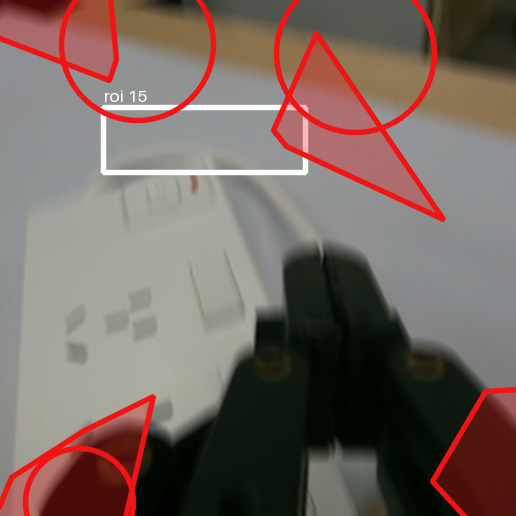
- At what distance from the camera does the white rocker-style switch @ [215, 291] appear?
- Roughly 162 mm.
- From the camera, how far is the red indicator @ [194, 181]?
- Roughly 201 mm.
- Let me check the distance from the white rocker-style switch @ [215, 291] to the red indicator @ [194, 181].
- Roughly 60 mm.
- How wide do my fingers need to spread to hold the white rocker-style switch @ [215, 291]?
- Roughly 13 mm.
